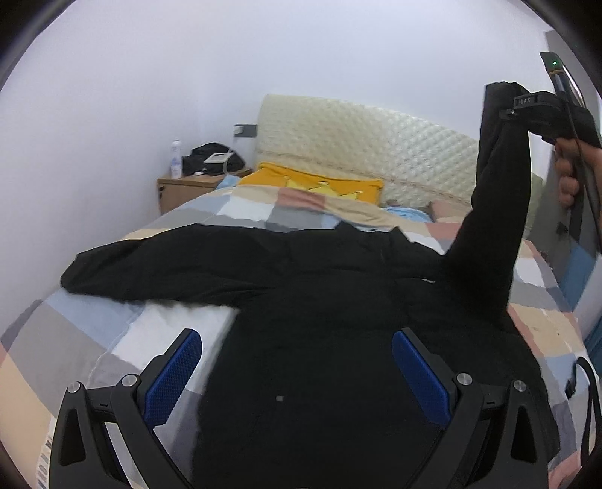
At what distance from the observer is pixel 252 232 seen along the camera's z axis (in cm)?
46.6

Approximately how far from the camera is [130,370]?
0.239 metres

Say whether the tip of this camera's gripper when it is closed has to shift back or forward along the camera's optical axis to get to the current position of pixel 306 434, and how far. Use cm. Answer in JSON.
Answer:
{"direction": "forward", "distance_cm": 5.5}

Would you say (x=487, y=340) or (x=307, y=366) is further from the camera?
(x=487, y=340)

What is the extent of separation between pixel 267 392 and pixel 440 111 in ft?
4.496

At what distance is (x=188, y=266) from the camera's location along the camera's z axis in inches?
15.57

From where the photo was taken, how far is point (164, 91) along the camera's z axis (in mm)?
826

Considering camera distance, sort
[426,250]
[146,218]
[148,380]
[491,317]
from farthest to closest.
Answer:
1. [146,218]
2. [426,250]
3. [491,317]
4. [148,380]

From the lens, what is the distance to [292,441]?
17.7cm

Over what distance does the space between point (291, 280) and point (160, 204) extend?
1101mm

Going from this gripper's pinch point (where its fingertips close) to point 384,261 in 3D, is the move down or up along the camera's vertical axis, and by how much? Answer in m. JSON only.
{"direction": "up", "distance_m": 0.036}

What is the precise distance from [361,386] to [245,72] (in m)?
1.547

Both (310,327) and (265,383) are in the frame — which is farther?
(310,327)

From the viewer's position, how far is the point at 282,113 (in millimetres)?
1033

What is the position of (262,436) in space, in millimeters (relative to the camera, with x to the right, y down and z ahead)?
(-35, 172, 178)

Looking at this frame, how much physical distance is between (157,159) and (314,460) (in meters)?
1.378

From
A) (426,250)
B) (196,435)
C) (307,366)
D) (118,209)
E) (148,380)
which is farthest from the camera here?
(118,209)

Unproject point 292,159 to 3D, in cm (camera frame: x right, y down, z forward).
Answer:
(-3.3, -53.6, 112.3)

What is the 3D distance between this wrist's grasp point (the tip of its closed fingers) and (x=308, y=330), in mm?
206

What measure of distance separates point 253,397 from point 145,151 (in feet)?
4.075

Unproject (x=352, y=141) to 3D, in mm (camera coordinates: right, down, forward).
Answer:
(266, -599, 1010)

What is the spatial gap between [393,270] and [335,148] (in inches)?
31.67

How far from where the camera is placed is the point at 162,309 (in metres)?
0.351

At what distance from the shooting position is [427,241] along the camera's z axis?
0.747 m

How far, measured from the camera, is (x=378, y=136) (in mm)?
968

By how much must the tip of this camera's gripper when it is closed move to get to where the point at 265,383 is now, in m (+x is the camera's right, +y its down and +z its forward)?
(-0.038, 0.105, 0.109)
